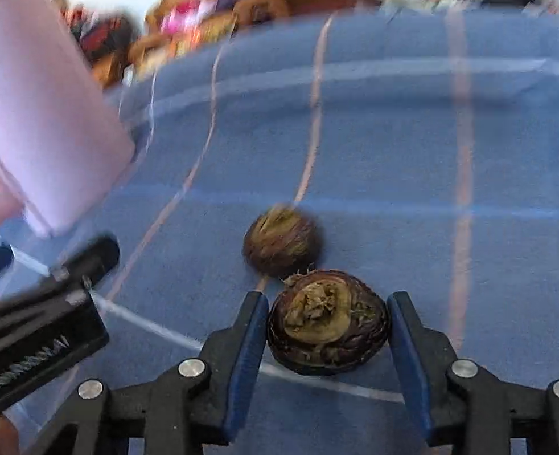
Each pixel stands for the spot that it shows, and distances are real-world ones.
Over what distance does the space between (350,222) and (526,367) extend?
108mm

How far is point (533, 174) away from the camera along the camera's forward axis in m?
0.145

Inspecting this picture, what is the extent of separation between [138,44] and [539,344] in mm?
3456

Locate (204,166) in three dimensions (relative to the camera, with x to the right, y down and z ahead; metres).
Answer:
(-0.055, -0.043, 0.247)

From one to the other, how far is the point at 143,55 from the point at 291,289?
3.275m

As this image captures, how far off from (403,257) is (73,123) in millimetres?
269

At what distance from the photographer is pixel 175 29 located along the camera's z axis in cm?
274.1

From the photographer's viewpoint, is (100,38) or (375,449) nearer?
(375,449)

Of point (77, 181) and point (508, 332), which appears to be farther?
point (77, 181)

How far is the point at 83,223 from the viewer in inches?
10.40

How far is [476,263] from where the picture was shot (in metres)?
0.134

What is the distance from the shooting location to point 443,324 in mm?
123

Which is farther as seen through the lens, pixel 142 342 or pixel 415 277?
pixel 142 342

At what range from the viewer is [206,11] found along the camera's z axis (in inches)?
107.98

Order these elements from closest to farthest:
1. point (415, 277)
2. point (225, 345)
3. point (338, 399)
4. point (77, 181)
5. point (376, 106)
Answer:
point (225, 345), point (338, 399), point (415, 277), point (376, 106), point (77, 181)

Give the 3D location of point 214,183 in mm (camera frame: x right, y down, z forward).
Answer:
(-43, -29, 230)

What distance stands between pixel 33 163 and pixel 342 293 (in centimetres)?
26.9

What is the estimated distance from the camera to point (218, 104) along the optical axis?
0.844 feet

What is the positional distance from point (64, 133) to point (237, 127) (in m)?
0.149

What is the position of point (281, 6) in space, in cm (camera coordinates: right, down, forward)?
(-3.7, -193.4, 265.0)

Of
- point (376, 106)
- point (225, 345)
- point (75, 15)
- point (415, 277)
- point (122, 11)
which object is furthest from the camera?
point (122, 11)

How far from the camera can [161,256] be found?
200 millimetres

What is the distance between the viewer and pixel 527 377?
95 mm
